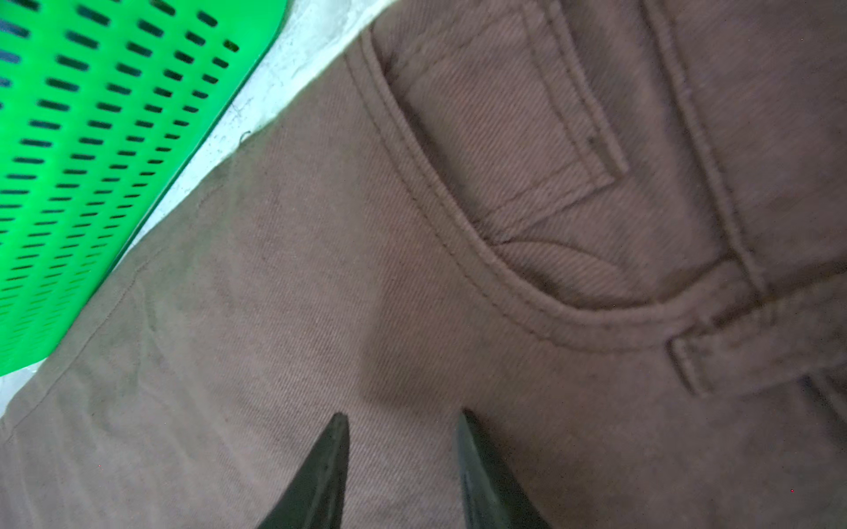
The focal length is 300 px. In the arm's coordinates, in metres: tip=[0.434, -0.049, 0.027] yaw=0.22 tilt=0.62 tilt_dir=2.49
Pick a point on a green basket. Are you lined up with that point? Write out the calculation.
Green basket: pixel (121, 76)
Going straight down, the gripper lands at: (413, 411)
Error right in the image ≈ -0.077 m
Error up in the image ≈ 0.104 m
Image right, in the arm's axes = (cos(yaw), sin(yaw)) = (cos(0.22), sin(0.22)) = (0.976, 0.218)
Image up, in the arm's axes = (-sin(yaw), cos(yaw)) = (-0.218, 0.976)
Move = error right × image right + error up × image up = -0.077 × (0.976, 0.218) + 0.104 × (-0.218, 0.976) = (-0.098, 0.085) m
Target = tip + move = (0.434, -0.049) + (-0.098, 0.085) = (0.336, 0.036) m
Length of the move = √((-0.098)² + 0.085²) = 0.130 m
Lined up (within 0.02 m)? 0.130 ≥ 0.02, so no
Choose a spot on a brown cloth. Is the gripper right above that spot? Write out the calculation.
Brown cloth: pixel (530, 223)
Going straight down, the gripper lands at: (413, 411)
Error right in the image ≈ 0.038 m
Error up in the image ≈ 0.061 m
Image right, in the arm's axes = (cos(yaw), sin(yaw)) = (cos(0.22), sin(0.22)) = (0.976, 0.218)
Image up, in the arm's axes = (-sin(yaw), cos(yaw)) = (-0.218, 0.976)
Move = error right × image right + error up × image up = 0.038 × (0.976, 0.218) + 0.061 × (-0.218, 0.976) = (0.024, 0.068) m
Target = tip + move = (0.434, -0.049) + (0.024, 0.068) = (0.458, 0.019) m
Length of the move = √(0.024² + 0.068²) = 0.072 m
Lined up (within 0.02 m)? 0.072 ≥ 0.02, so no
